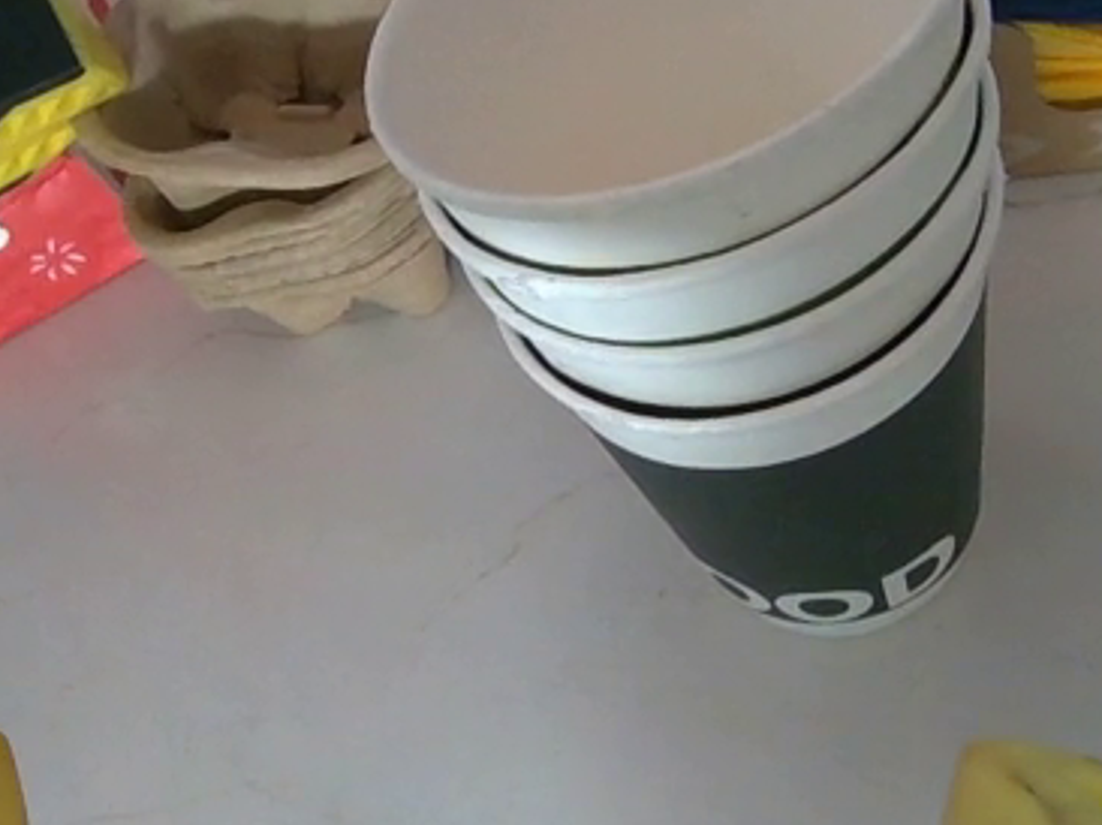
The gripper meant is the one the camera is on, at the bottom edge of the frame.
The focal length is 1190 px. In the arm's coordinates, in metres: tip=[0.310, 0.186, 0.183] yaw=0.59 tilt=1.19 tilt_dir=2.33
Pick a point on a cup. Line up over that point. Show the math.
Cup: pixel (829, 501)
Where the gripper would land: below the image
Gap right in the image ≈ 0.025 m
Gap up in the image ≈ 0.079 m
Image right, in the arm's axes = (cos(yaw), sin(yaw)) = (cos(0.59), sin(0.59)) = (0.831, 0.556)
Image up, in the arm's axes = (-sin(yaw), cos(yaw)) = (-0.556, 0.831)
Move = gap right · image right + gap up · image up = 0.025 · (0.831, 0.556) + 0.079 · (-0.556, 0.831) = (-0.023, 0.080) m
New position = tip + move = (0.310, 0.186) + (-0.023, 0.080) = (0.287, 0.266) m
Length of the move = √((-0.023)² + 0.080²) = 0.083 m
Lined up before the move (within 0.02 m)? 0.083 ≥ 0.02, so no
